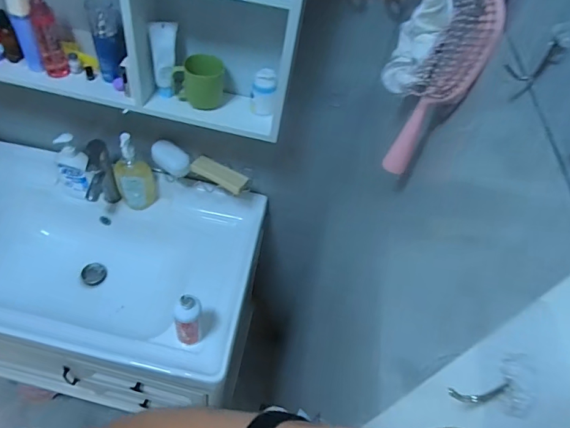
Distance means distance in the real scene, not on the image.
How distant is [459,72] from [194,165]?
0.733 m

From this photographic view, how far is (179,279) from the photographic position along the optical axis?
3.478 ft

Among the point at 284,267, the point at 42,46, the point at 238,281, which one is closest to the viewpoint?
the point at 42,46

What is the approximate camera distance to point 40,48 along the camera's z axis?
75.1 cm

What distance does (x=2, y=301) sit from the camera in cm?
102.9

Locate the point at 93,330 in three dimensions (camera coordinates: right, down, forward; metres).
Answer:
(-0.545, 0.331, 1.108)

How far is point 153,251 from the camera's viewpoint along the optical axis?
1114 mm

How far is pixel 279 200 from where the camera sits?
1393 millimetres

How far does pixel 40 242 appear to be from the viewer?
104.5cm

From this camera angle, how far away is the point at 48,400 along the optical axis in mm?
1496

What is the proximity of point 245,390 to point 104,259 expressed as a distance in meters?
0.738

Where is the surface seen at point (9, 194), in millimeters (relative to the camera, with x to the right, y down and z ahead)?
(-751, -54, 1038)

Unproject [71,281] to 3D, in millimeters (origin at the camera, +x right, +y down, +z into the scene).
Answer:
(-593, 186, 1072)

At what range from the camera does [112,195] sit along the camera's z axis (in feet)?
3.516

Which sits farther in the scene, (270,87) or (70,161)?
(70,161)

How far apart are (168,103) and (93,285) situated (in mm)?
589

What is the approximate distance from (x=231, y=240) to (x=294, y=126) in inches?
14.03

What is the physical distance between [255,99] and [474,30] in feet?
1.678

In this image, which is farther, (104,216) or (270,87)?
(104,216)

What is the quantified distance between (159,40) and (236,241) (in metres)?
0.498

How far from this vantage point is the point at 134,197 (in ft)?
3.472

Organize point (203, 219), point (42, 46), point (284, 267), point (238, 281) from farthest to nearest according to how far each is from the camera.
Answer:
point (284, 267) → point (203, 219) → point (238, 281) → point (42, 46)

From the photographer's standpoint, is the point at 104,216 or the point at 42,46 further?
the point at 104,216
